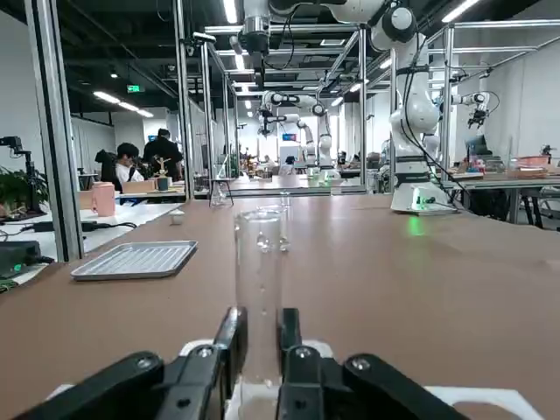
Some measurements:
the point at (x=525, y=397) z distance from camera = 0.284 m
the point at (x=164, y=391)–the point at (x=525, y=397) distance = 0.328 m
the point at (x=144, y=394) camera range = 0.098 m
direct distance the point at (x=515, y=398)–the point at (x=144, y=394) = 0.317 m
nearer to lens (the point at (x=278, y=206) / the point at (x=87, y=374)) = the point at (x=87, y=374)
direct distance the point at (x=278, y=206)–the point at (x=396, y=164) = 0.527 m
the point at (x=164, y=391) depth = 0.083 m
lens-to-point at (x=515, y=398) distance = 0.283 m
